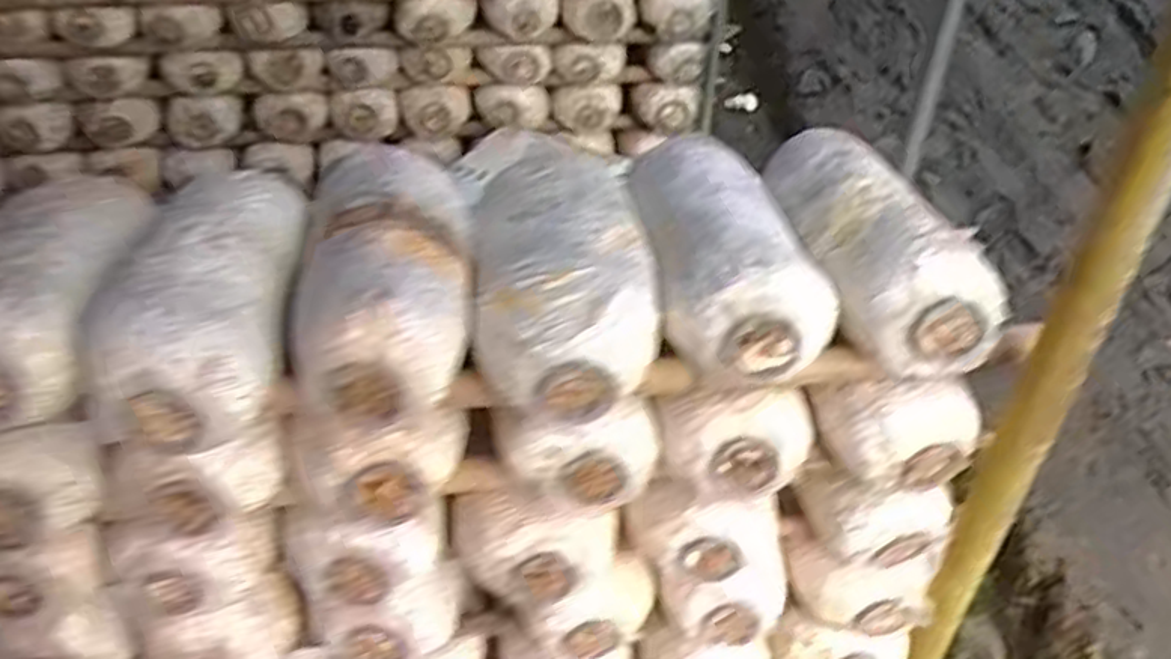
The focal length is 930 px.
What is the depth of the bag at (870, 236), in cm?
91.0
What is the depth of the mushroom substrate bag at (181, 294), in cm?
82.6
